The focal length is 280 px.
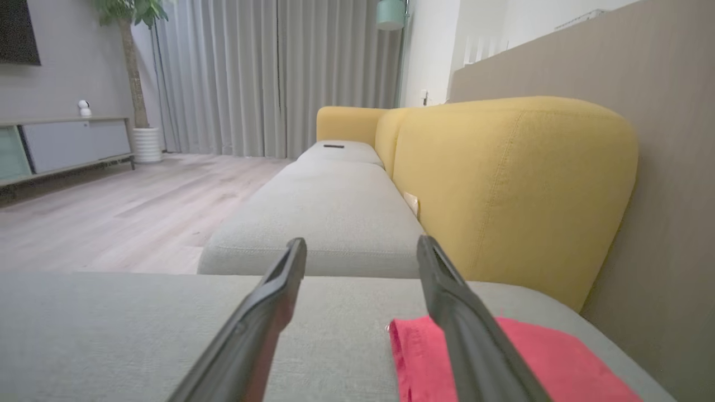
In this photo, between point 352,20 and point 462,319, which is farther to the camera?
point 352,20

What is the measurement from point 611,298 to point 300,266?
73.0 cm

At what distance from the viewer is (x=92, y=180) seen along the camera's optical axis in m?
2.218

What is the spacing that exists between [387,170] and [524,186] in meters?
1.254

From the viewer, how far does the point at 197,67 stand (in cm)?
332.1

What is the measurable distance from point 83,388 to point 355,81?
147.92 inches

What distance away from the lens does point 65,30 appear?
212.0 cm

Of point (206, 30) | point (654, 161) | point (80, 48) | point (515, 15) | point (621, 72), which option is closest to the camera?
point (654, 161)

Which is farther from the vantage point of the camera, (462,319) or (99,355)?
(99,355)

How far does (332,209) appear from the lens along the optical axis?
2.509ft

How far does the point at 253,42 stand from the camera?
3.246m

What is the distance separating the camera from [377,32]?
3260 millimetres

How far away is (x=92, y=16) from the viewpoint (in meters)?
2.357

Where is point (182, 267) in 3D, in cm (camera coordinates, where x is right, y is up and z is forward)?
(-71.5, -18.0, 111.0)

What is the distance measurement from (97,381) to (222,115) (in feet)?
12.939

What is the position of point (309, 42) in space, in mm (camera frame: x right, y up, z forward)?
(-578, 2172, 3274)

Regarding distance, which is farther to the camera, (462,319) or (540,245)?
(540,245)

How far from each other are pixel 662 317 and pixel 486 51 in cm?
163.2

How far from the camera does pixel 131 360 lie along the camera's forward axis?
10.30 inches

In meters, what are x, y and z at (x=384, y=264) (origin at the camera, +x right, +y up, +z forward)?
(0.059, -0.094, 0.617)

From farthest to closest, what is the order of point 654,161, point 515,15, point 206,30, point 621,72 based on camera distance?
point 206,30 → point 515,15 → point 621,72 → point 654,161

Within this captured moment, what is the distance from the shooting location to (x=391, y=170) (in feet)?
5.419

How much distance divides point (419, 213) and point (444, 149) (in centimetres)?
25.6
